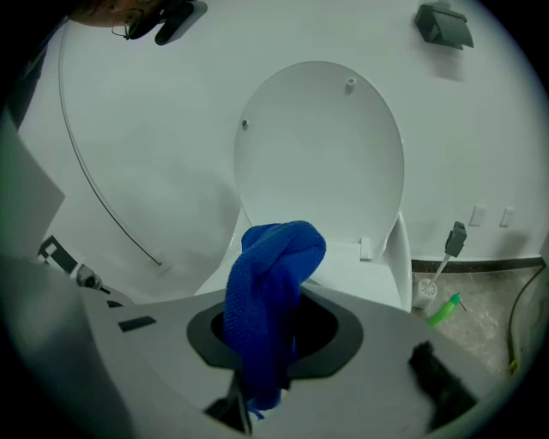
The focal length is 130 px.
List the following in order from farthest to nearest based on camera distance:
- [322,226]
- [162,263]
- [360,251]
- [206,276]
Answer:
[206,276] > [162,263] > [322,226] > [360,251]

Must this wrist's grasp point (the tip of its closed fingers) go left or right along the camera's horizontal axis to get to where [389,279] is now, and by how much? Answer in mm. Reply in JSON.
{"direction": "right", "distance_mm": 177}

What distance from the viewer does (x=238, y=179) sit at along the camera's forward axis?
1.104ft

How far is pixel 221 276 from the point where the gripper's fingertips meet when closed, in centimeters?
21.8

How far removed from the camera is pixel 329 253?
0.229 m

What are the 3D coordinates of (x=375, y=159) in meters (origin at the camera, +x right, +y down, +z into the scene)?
(0.160, -0.096, 0.168)

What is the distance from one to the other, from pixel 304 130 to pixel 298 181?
0.338 feet

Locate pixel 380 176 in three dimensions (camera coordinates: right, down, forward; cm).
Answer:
(16.9, -6.9, 17.0)

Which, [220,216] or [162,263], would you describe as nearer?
[162,263]

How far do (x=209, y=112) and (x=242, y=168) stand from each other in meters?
0.631

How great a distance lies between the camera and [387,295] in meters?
0.132

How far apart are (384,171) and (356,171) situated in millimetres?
47

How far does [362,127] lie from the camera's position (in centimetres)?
16.2

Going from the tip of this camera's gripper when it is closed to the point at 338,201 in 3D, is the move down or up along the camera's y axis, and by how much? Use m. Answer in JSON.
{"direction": "up", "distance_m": 0.087}

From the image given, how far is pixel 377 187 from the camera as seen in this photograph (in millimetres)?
178

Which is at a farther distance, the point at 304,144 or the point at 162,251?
the point at 162,251

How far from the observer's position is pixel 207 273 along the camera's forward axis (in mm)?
654

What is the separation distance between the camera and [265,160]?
0.941 ft

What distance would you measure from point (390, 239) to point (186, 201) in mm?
745

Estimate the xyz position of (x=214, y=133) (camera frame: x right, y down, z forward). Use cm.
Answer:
(-36.1, -51.0, 64.5)

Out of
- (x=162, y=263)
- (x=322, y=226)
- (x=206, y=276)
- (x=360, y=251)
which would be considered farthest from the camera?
(x=206, y=276)

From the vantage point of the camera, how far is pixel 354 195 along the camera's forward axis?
8.19 inches

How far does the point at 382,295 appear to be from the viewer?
136 mm

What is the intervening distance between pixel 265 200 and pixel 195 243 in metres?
0.511

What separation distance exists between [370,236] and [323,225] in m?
0.092

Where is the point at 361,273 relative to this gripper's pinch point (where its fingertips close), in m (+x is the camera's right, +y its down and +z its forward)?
(0.143, 0.034, 0.068)
